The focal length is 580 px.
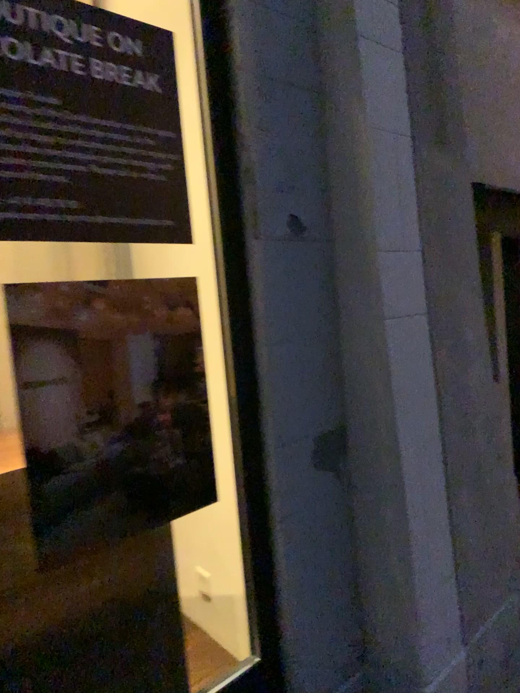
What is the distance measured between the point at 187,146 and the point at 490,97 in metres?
2.57

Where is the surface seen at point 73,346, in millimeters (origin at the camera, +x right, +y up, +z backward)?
(-401, -16, -1247)

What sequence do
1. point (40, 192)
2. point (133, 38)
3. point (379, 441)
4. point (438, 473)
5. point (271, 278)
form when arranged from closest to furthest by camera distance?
1. point (40, 192)
2. point (133, 38)
3. point (271, 278)
4. point (379, 441)
5. point (438, 473)

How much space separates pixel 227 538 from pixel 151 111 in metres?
1.22

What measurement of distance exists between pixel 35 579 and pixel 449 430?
55.7 inches

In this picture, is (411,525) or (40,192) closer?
(40,192)

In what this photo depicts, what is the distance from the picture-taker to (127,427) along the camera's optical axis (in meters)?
1.35

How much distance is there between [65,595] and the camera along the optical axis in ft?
4.21

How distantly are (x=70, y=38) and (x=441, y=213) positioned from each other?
53.1 inches

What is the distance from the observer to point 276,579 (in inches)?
65.3

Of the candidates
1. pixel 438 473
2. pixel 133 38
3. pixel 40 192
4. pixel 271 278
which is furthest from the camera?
pixel 438 473

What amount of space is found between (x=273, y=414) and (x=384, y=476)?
1.35 feet

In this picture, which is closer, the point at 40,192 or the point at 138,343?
the point at 40,192

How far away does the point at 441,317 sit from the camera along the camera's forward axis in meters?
2.06

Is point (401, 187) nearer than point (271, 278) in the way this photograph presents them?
No

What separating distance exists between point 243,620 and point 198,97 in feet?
4.80

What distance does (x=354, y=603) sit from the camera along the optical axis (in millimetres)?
1869

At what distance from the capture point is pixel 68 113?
125 cm

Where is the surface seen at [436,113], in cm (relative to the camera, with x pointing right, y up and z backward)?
(62, 79, -204)

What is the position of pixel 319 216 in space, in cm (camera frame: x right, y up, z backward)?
(18, 37, -175)

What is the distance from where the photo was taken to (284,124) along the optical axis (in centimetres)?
167

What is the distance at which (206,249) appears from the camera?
60.8 inches

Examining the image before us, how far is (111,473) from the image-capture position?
4.31ft
